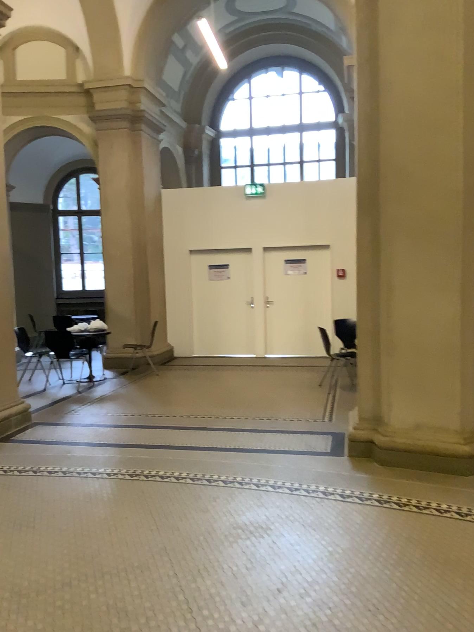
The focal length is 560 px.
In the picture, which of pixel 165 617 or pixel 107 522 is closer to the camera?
pixel 165 617

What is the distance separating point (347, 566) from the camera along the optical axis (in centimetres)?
287

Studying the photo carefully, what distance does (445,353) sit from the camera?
4.15m

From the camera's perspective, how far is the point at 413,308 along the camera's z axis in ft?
13.9

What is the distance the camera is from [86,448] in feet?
16.0

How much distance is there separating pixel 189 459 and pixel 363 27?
363cm

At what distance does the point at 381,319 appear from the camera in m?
4.52

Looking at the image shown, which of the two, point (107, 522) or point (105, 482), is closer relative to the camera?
point (107, 522)

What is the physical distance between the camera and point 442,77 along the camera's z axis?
404 centimetres

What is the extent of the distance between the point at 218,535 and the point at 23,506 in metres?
1.42

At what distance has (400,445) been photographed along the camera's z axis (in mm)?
4300

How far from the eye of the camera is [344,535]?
10.5 feet

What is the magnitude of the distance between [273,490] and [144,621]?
1570 mm

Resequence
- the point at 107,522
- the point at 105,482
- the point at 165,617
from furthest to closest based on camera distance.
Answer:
the point at 105,482, the point at 107,522, the point at 165,617

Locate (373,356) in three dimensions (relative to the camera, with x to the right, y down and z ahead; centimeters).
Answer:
(112, 33, 460)

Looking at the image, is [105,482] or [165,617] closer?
[165,617]

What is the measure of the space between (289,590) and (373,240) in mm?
2762

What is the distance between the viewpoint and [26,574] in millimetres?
2894

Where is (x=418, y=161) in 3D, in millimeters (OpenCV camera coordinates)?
(1338, -1139, 4133)

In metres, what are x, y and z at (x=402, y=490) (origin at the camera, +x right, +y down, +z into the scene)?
(1.13, 1.19, 3.82)

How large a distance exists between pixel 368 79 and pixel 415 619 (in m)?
3.65

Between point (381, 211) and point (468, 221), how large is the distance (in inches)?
26.0

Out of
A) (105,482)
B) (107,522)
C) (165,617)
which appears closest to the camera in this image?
(165,617)
